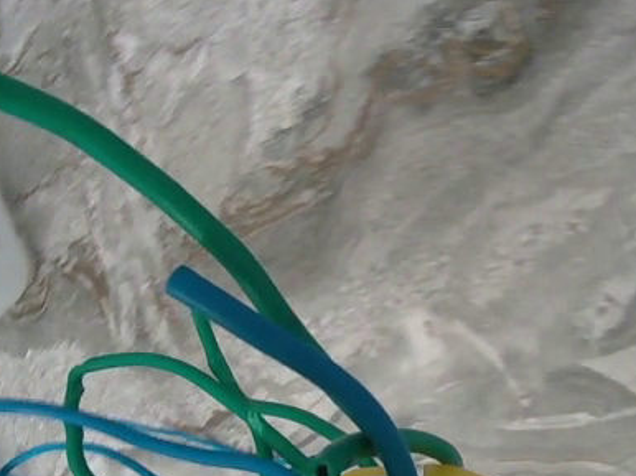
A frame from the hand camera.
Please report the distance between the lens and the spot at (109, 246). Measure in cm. Approximately 27cm.
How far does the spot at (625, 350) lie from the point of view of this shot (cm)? Approximately 15cm.
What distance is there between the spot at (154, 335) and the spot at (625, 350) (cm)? Approximately 17cm.
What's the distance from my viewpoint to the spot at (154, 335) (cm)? Approximately 25cm.
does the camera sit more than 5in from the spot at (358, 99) Yep.
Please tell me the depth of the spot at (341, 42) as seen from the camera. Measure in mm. Approximately 201mm.
